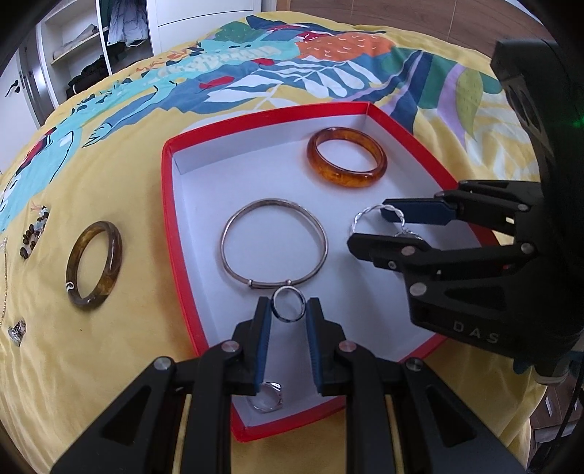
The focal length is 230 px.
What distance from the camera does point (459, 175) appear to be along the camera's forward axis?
17.5cm

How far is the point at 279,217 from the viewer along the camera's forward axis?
0.157 metres

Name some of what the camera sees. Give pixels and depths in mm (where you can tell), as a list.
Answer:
- red box [172,233]: 110 mm
- small silver ring [289,303]
- bed [120,365]: 95 mm
- olive bangle [94,265]

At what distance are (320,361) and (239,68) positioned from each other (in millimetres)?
480

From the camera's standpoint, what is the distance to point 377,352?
0.372 feet

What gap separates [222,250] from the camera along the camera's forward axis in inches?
5.48

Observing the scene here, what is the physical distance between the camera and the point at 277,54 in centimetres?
40.7

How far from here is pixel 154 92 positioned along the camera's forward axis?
291 millimetres

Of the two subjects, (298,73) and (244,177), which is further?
(298,73)

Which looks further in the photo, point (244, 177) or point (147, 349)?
point (244, 177)

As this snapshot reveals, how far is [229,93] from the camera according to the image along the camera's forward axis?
251 mm

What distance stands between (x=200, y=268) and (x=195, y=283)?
0.017 metres

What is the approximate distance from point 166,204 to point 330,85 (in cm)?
31.5

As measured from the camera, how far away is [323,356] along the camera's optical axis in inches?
2.98

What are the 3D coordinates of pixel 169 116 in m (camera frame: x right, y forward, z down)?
(-0.155, 0.226, -0.169)

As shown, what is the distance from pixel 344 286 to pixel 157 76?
2.012ft

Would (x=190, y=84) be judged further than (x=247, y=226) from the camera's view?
Yes

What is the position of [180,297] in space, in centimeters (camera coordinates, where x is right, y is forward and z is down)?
(-4.8, 9.0, 2.3)
